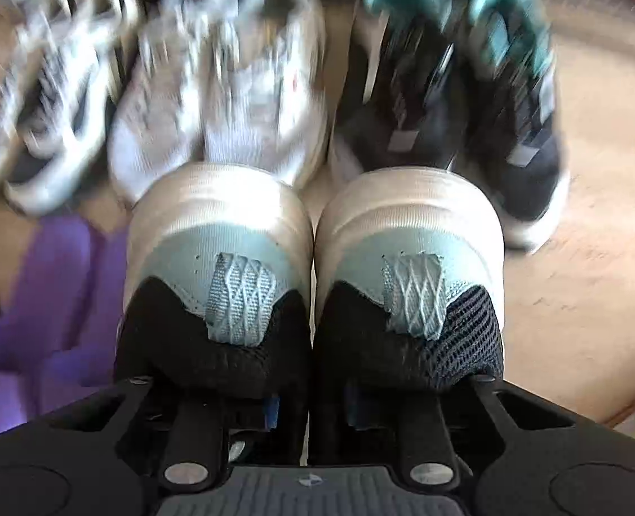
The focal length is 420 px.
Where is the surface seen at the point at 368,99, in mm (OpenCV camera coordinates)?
(34, -106, 266)

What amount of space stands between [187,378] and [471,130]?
0.822ft

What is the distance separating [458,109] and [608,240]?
0.517ft

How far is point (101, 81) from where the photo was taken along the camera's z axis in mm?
316

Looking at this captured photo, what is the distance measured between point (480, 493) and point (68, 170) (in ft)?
1.22

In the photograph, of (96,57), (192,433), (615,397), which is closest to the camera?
(192,433)

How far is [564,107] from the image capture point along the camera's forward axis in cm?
30.1

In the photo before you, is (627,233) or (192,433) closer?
(192,433)

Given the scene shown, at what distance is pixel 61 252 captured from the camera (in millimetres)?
288

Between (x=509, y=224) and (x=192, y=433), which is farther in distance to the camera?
(x=509, y=224)

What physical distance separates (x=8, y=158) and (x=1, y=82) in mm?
94

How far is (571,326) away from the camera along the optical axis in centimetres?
25.4

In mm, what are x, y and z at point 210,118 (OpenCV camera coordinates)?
(-75, -98, 277)

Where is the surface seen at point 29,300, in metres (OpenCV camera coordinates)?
(-0.229, 0.035, 0.278)

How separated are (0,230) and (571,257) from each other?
0.50m

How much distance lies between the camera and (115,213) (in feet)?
1.01

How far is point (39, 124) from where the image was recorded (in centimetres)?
29.5

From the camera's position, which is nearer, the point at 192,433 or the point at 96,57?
the point at 192,433

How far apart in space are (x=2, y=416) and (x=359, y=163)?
0.31m

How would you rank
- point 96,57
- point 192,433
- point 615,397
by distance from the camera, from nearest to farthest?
1. point 192,433
2. point 615,397
3. point 96,57

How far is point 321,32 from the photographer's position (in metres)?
0.28

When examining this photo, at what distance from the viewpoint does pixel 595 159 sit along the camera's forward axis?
0.938ft

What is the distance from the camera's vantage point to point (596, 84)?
12.07 inches
